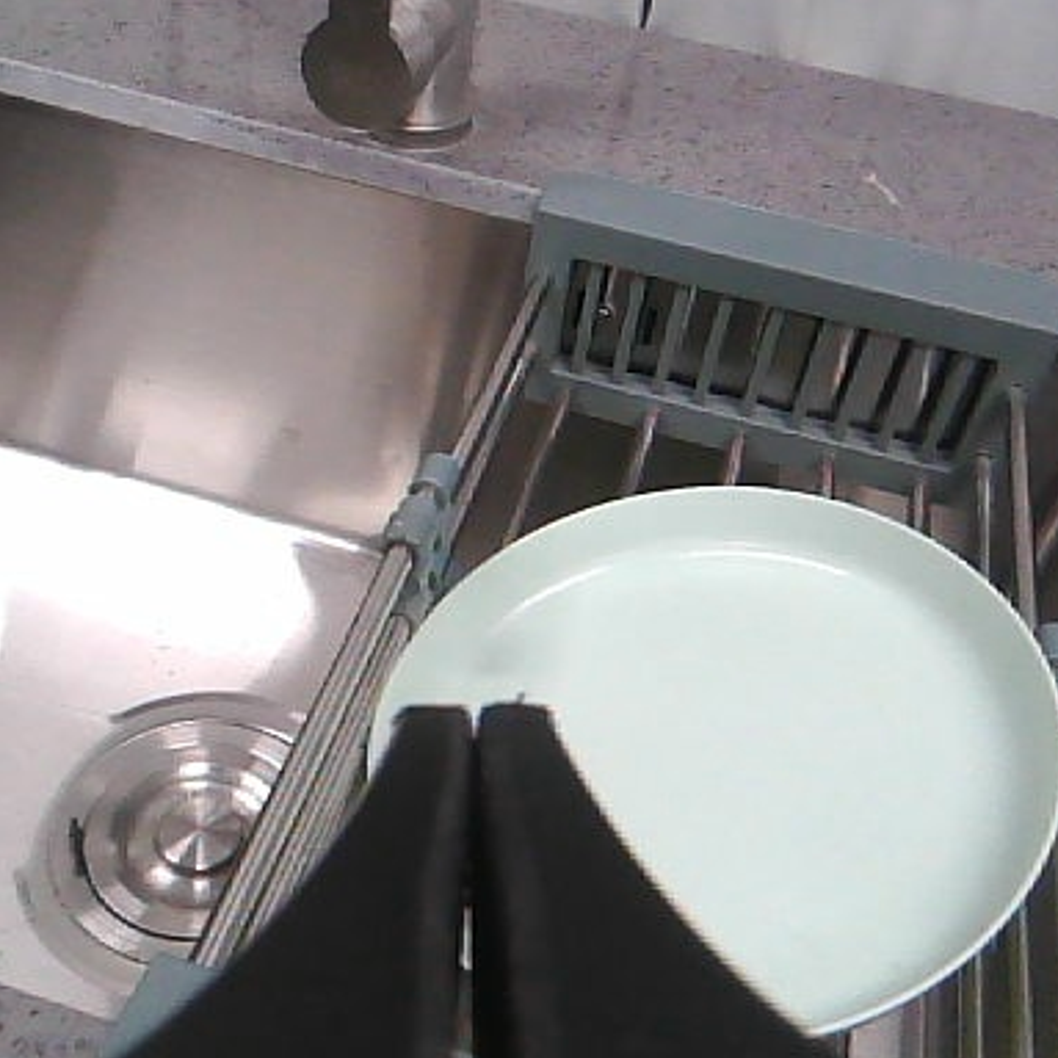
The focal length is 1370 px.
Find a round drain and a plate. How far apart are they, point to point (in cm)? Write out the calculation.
Round drain: pixel (145, 824), depth ≈ 53.9 cm
Plate: pixel (808, 714), depth ≈ 38.8 cm
Difference in the image plane ≈ 23.4 cm
Depth difference = 53.9 - 38.8 = 15.1 cm
Total distance = √(difference in the image plane² + depth difference²) = √(23.4² + 15.1²) = 27.8 cm
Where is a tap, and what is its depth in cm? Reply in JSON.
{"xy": [390, 51], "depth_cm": 47.1}
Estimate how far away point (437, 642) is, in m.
0.396
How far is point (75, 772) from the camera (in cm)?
55.3
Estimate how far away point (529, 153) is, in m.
0.543
